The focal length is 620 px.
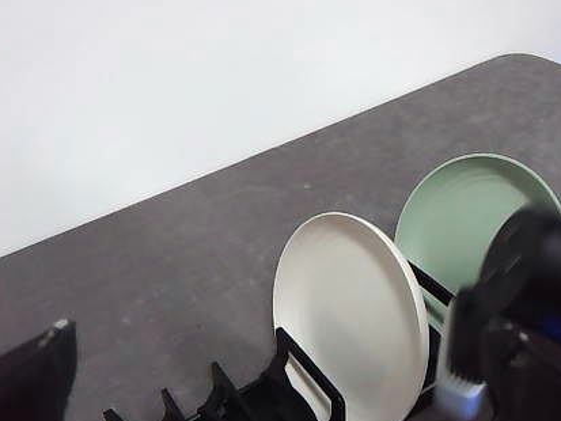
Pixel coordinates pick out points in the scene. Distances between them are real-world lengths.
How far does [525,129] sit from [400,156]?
0.659 ft

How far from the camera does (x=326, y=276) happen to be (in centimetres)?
58.6

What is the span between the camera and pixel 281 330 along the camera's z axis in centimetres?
58.6

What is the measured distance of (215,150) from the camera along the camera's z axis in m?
0.961

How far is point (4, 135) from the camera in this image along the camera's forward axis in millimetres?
792

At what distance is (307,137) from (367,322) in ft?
1.714

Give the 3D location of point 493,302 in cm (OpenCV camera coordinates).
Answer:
(10.6, 4.6, 30.6)

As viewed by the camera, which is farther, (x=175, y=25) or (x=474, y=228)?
(x=175, y=25)

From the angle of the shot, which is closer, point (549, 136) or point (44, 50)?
point (44, 50)

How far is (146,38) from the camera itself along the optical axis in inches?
32.44

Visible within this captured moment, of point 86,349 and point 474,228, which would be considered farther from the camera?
point 86,349

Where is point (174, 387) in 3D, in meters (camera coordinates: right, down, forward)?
(-0.110, 0.185, 0.642)

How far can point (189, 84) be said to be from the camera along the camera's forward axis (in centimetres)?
88.7

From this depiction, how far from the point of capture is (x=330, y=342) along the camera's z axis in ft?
1.915

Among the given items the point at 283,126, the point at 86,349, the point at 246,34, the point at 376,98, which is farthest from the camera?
the point at 376,98

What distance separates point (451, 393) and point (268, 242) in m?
0.483

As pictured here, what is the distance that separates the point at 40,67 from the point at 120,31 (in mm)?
110

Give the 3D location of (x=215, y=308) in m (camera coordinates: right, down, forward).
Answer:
(-0.077, 0.116, 0.726)

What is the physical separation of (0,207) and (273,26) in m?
0.459

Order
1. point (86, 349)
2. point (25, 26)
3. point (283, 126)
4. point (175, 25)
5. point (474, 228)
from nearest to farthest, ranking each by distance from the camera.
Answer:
point (474, 228) < point (86, 349) < point (25, 26) < point (175, 25) < point (283, 126)

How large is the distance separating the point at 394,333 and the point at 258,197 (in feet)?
1.394

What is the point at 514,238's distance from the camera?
0.311 meters

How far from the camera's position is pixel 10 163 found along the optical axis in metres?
0.812
